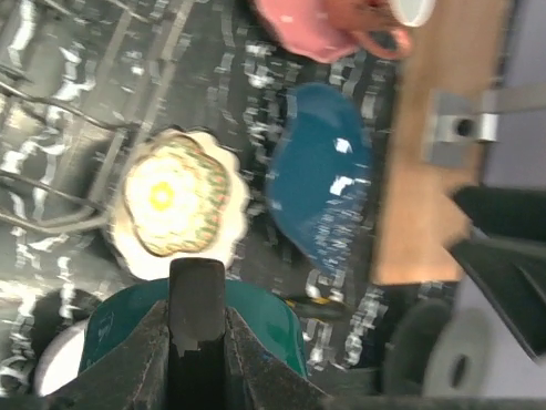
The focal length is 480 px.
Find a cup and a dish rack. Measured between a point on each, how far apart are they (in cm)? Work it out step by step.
Cup: at (390, 9), depth ≈ 43.4 cm
Dish rack: at (125, 130), depth ≈ 40.0 cm
Difference across the image ≈ 26.5 cm
Depth difference = 43.4 - 40.0 = 3.4 cm
Distance = sqrt(difference across the image^2 + depth difference^2) = sqrt(26.5^2 + 3.4^2) = 26.7 cm
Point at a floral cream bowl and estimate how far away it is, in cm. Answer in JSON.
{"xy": [178, 214], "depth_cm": 42.4}
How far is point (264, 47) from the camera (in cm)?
47.0
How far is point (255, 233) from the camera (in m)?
0.509
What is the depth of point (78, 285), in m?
0.401
